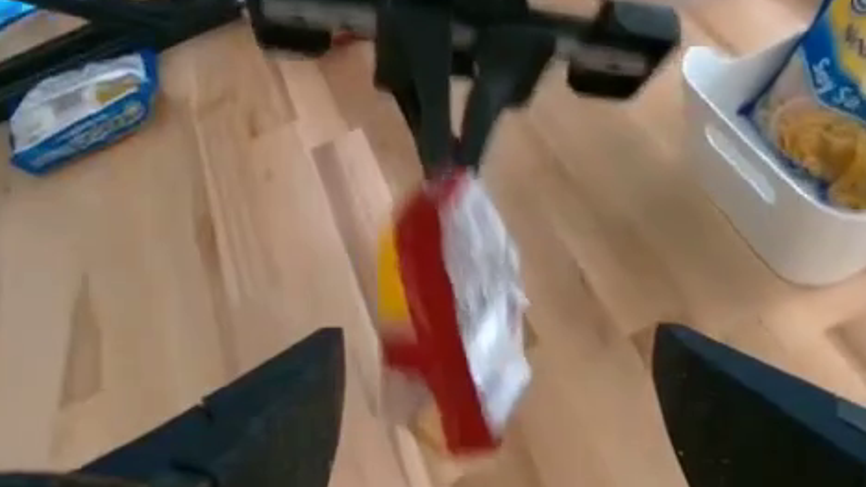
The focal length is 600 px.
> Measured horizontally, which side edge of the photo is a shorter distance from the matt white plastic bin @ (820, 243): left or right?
right
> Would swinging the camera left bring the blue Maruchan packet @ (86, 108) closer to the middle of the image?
yes
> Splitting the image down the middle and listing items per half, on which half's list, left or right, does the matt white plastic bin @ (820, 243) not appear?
left
